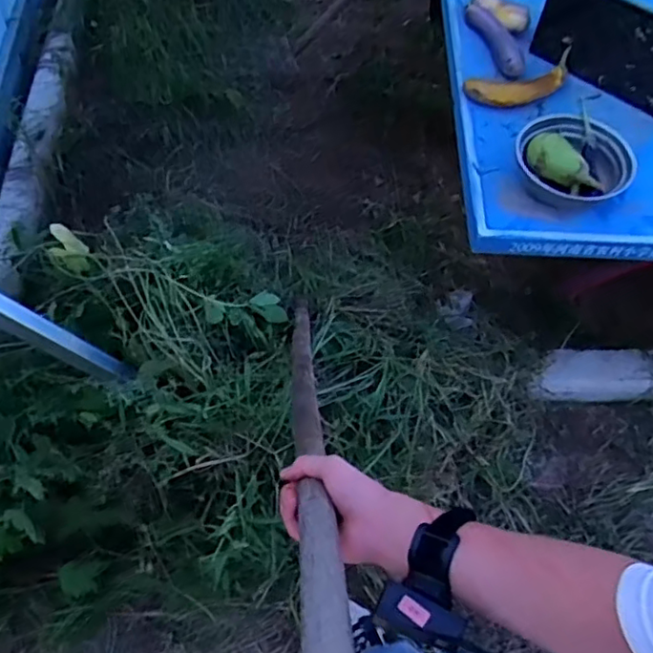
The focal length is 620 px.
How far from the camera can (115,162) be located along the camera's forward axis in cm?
181.9

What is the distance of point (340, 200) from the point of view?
1821 millimetres

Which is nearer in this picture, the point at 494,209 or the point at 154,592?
the point at 494,209

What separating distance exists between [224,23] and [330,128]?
1.920 ft

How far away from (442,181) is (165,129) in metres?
0.847

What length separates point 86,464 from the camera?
1.108 metres

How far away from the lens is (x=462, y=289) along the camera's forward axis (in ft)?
5.518

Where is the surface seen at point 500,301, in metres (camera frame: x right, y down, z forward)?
(0.490, -0.071, 1.732)

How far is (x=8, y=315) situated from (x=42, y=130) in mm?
1037

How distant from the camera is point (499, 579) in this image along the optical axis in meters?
0.452

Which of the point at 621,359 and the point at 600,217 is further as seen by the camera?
the point at 621,359

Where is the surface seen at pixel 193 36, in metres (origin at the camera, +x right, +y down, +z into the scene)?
(-0.439, -0.954, 2.028)

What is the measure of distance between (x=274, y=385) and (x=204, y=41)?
1455 millimetres

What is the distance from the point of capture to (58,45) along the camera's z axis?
74.37 inches

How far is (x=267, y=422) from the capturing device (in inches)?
41.41

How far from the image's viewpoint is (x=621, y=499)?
1.398 m

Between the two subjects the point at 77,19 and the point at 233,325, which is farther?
the point at 77,19

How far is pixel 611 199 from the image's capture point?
1137 millimetres

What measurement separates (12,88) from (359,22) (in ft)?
4.021

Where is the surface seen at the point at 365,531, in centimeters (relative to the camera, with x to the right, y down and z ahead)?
(3.3, 17.7, 53.3)

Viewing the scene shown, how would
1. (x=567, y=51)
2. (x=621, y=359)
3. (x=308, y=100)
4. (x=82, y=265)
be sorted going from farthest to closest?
(x=308, y=100), (x=621, y=359), (x=567, y=51), (x=82, y=265)

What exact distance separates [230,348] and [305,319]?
16.2 cm

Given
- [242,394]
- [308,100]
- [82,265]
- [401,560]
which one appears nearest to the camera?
[401,560]
